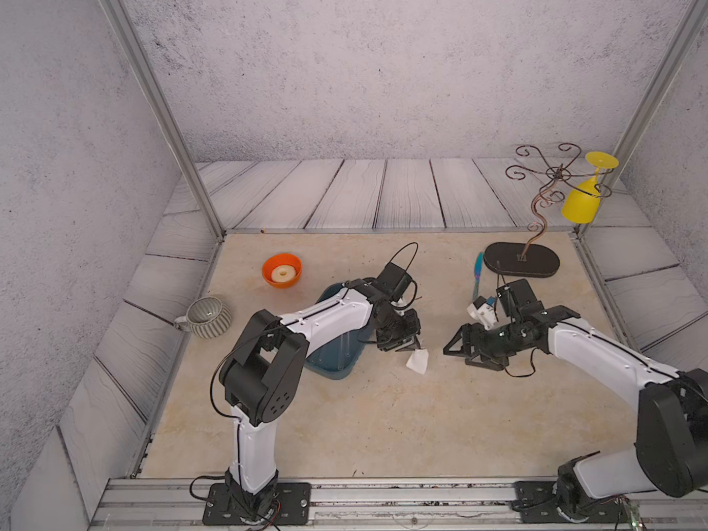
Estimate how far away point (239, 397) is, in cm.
51.3
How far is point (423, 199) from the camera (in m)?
1.18
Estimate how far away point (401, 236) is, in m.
1.23
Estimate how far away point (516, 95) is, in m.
0.94
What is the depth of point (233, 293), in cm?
108.9
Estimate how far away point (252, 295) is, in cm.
108.6
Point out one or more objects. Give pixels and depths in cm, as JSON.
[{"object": "yellow plastic goblet", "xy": [581, 205], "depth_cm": 98.8}, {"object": "grey striped ceramic mug", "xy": [199, 319], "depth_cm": 100.8}, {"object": "cream ring donut", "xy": [280, 273], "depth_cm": 107.6}, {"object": "aluminium front rail", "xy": [414, 505], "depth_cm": 75.6}, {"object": "black metal scroll stand", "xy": [531, 260], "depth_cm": 112.9}]
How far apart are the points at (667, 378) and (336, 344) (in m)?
0.68
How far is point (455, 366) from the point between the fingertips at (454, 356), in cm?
10.6
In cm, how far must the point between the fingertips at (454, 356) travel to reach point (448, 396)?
11.2
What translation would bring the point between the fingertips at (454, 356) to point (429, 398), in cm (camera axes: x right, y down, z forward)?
-5.1, 10.6, 3.9
